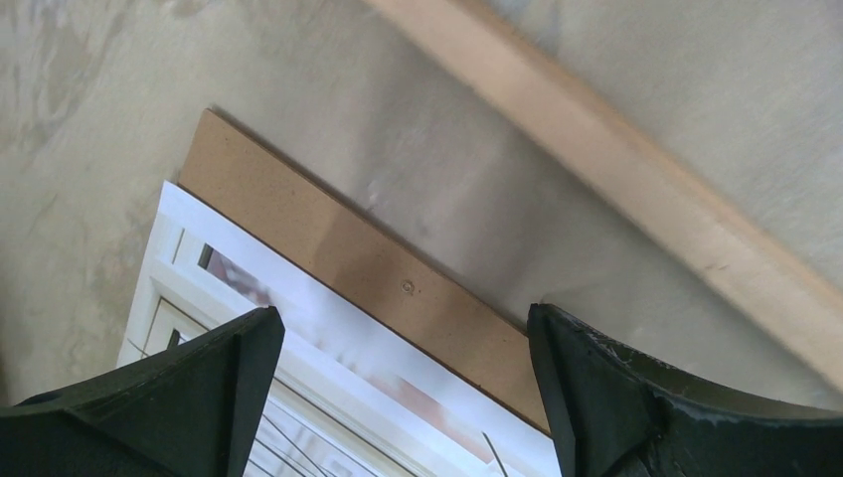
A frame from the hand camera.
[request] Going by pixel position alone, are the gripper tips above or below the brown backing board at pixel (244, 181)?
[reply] below
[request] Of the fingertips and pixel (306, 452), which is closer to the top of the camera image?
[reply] the fingertips
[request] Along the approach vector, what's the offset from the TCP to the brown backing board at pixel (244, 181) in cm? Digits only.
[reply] 5.2
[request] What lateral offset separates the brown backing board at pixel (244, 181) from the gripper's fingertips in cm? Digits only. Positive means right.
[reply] -6.6
